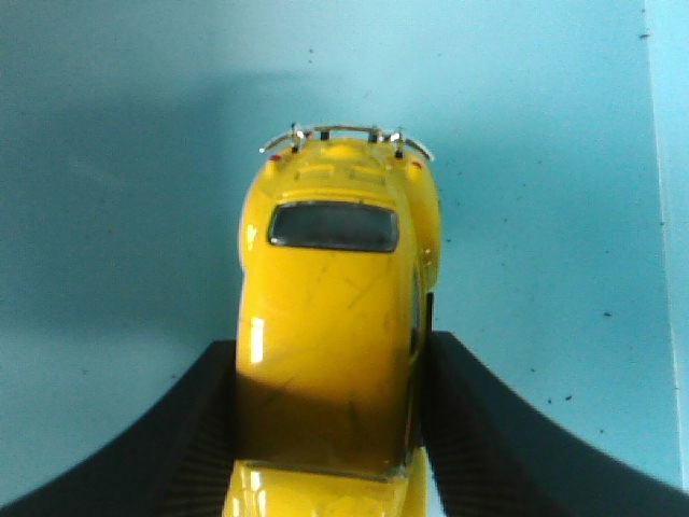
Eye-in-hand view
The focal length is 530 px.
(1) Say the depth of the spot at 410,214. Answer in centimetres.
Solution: 11.2
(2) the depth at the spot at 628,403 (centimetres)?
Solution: 16.2
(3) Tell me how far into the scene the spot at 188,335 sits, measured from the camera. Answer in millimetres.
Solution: 169
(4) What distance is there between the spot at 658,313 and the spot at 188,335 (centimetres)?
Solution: 14.5
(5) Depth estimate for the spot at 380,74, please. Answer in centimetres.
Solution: 16.9
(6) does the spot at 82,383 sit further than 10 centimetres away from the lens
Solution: Yes.
